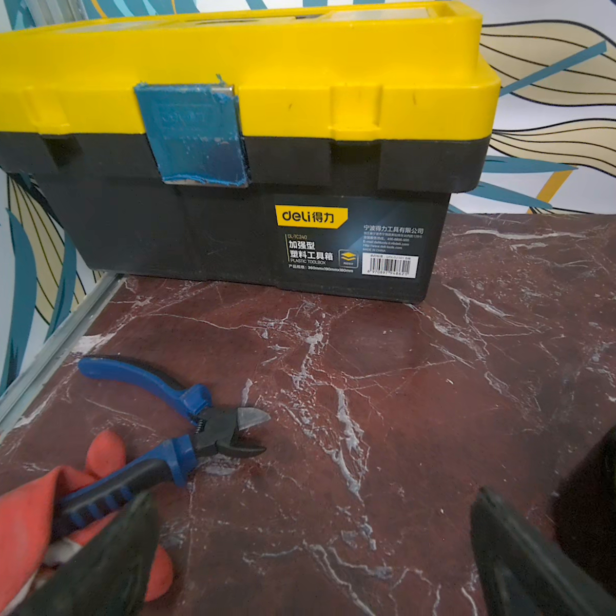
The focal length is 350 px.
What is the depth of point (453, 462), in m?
0.20
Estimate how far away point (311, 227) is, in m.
0.26
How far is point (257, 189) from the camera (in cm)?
24.5
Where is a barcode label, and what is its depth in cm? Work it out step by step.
Pixel: (399, 266)
Opposite edges: (362, 263), (416, 267)
Span in pixels = √((416 - 362)² + (267 - 263)²) = 54 px
Real span ≈ 4.1 cm
Distance from the camera = focal length × real span / span in pixels = 350 × 4.1 / 54 = 26.6 cm
